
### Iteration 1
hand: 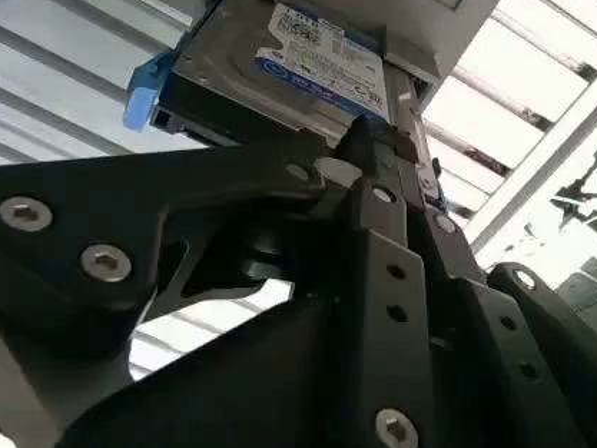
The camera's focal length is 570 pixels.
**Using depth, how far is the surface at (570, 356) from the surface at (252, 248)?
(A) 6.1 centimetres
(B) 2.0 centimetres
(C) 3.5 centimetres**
(A) 6.1 centimetres


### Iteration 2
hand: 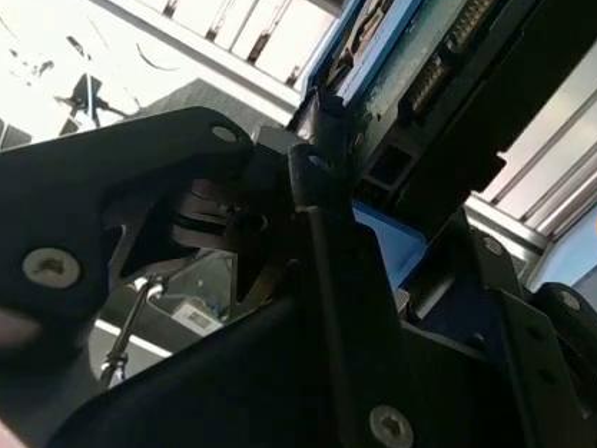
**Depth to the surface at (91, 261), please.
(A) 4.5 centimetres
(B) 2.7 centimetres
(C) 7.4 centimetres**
(C) 7.4 centimetres

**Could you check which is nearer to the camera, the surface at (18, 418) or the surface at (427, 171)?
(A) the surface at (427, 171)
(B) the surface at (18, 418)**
(B) the surface at (18, 418)

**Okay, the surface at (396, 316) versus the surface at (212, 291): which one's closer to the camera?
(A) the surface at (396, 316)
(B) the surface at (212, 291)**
(A) the surface at (396, 316)

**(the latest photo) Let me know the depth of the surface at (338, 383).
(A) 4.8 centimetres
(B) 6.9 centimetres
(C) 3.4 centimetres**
(B) 6.9 centimetres


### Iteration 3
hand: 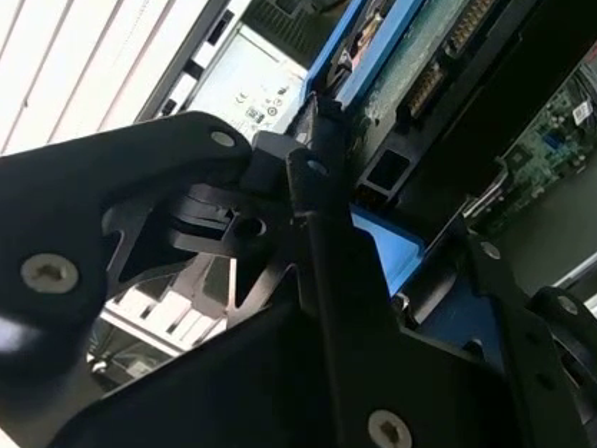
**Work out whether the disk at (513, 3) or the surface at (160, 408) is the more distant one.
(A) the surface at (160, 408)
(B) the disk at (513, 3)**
(B) the disk at (513, 3)

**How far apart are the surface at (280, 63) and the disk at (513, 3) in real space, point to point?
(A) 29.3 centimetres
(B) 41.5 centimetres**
(A) 29.3 centimetres

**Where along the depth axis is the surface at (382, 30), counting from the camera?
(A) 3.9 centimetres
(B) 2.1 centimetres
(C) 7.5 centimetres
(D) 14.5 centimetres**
(D) 14.5 centimetres


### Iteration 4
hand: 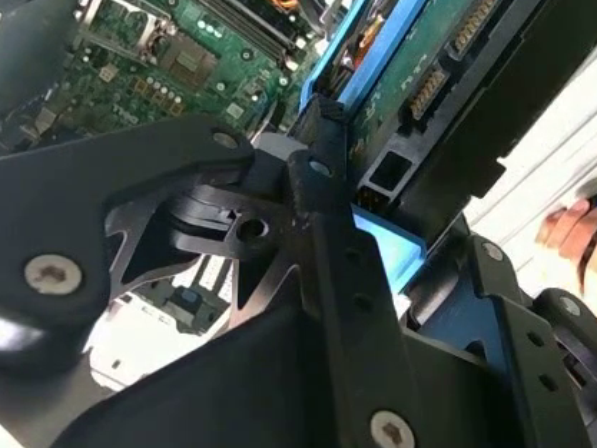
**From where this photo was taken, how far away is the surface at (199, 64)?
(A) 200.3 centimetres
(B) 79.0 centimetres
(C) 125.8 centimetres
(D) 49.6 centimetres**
(D) 49.6 centimetres

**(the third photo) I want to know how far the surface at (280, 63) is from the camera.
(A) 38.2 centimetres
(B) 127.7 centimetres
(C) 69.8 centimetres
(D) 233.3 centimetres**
(A) 38.2 centimetres

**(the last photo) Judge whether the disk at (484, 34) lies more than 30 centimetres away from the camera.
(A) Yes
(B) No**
(B) No

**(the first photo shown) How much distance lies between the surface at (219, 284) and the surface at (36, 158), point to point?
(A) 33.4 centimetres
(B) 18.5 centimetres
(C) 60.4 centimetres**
(A) 33.4 centimetres

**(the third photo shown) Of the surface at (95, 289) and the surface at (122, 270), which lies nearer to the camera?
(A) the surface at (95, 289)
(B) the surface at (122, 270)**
(A) the surface at (95, 289)

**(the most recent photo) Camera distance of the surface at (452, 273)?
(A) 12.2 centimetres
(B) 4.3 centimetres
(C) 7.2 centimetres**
(A) 12.2 centimetres

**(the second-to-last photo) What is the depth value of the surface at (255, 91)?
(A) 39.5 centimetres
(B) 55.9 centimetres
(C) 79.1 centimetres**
(A) 39.5 centimetres

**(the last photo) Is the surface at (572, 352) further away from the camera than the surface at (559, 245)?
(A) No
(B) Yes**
(A) No

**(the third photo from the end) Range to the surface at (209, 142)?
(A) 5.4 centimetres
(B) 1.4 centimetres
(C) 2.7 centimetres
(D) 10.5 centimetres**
(D) 10.5 centimetres

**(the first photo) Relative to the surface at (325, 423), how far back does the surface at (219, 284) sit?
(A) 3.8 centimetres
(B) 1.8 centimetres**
(A) 3.8 centimetres

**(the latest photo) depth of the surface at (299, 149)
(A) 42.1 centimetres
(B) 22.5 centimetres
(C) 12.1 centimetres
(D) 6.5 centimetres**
(C) 12.1 centimetres

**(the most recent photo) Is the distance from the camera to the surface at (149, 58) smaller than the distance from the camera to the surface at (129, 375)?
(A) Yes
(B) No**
(A) Yes

